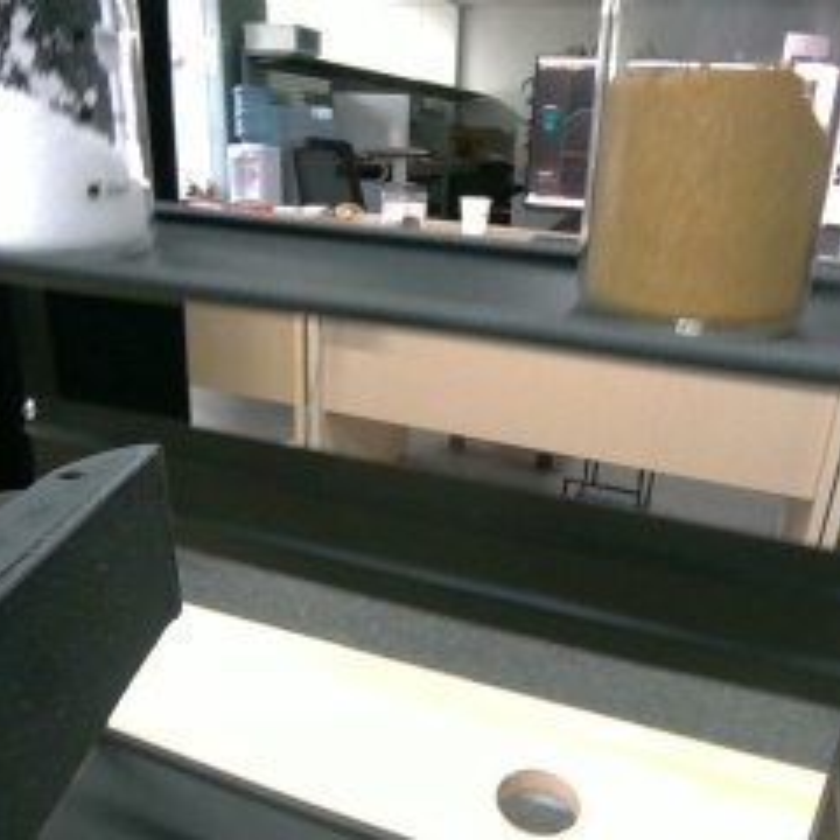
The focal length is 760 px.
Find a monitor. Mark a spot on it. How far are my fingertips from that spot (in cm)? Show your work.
Where the fingertips would meet: pixel (517, 465), depth ≈ 11.2 cm
Monitor: pixel (565, 82), depth ≈ 193.7 cm
Forward = object depth - fingertip depth = 193.7 - 11.2 = 182.5 cm
Right of the fingertips ≈ 26.6 cm
Down from the fingertips ≈ -87.0 cm
Total distance = sqrt(forward^2 + right^2 + down^2) = sqrt(182.5^2 + 26.6^2 + (-87.0)^2) = 203.9 cm
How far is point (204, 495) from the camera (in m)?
0.31
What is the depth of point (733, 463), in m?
1.57
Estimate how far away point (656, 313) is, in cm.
16.9
